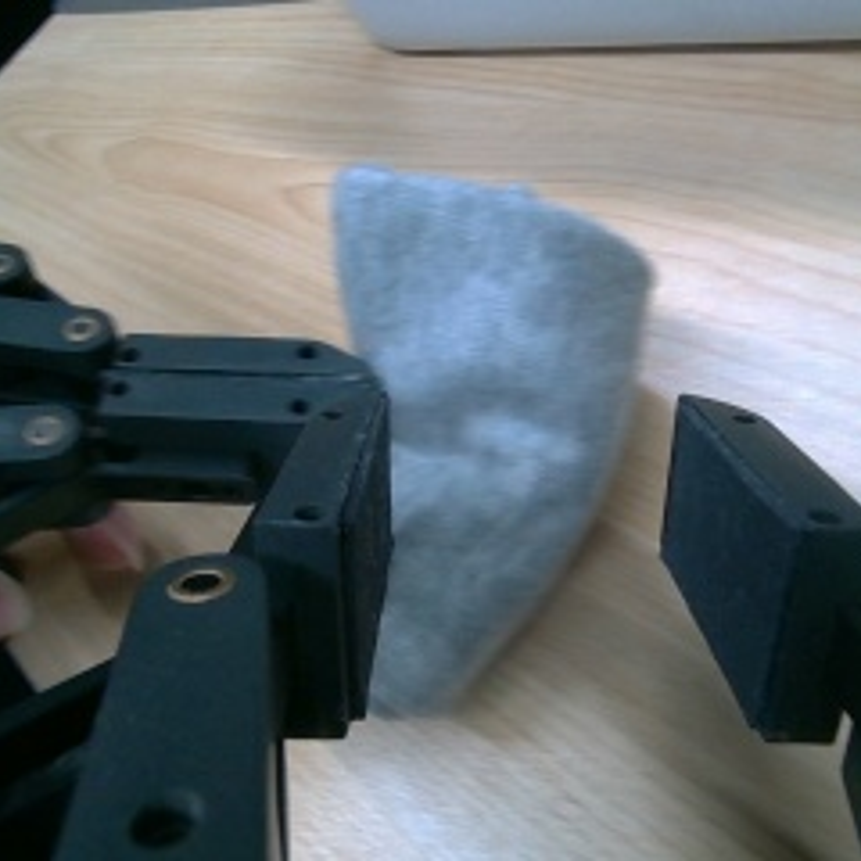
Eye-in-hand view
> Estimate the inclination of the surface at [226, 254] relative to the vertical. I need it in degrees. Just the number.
90
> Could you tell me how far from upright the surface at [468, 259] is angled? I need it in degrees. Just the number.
47
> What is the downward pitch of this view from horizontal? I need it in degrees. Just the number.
48
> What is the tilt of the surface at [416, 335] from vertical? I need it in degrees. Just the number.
48
